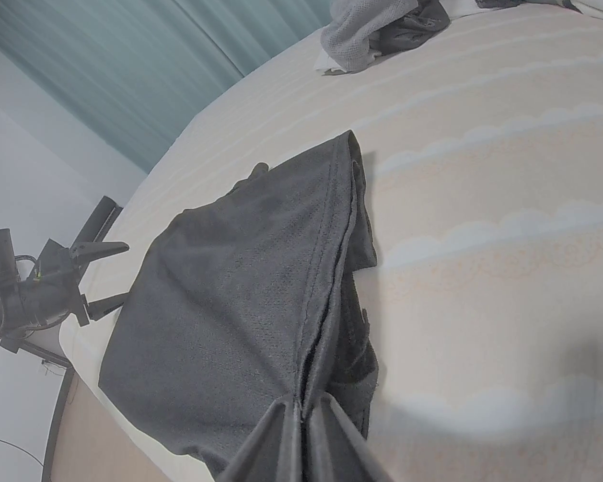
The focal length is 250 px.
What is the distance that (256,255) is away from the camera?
165 mm

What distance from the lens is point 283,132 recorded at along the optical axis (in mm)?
314

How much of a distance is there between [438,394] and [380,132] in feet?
0.623

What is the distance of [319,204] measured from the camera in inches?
6.21

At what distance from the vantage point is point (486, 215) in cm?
10.5

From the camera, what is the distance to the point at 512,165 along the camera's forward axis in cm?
11.1

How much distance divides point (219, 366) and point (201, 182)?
13.45 inches

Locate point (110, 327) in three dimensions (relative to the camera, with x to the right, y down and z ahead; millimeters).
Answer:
(-293, 126, 305)

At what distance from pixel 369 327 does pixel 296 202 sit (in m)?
0.100

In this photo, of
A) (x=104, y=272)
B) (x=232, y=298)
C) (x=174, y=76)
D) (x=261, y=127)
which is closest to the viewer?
(x=232, y=298)

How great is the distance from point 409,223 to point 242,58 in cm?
173.3

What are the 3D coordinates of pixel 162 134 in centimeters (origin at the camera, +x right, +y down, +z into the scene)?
(-120.7, -95.7, 193.3)

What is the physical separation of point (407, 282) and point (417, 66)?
0.258 metres

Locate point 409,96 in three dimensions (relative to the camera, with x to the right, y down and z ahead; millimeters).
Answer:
(99, -134, 204)

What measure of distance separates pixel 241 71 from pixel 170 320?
1.735 m

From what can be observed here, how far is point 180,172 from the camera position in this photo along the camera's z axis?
22.86 inches

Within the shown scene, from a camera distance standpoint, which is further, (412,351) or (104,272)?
(104,272)

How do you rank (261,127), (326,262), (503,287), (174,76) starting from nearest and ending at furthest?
1. (503,287)
2. (326,262)
3. (261,127)
4. (174,76)

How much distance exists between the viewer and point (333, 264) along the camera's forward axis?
4.76 inches

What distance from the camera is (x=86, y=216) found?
2.015 metres

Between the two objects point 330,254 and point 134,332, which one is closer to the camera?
point 330,254

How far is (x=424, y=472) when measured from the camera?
59mm
